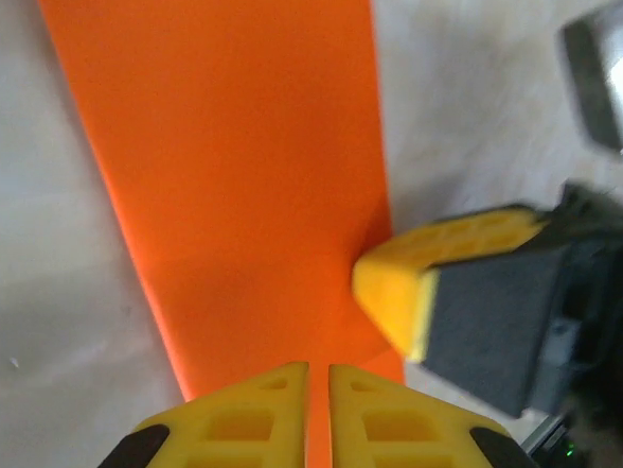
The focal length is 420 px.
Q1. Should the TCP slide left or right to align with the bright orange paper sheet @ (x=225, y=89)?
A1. left

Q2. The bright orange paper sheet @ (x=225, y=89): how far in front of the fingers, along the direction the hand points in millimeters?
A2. 47mm

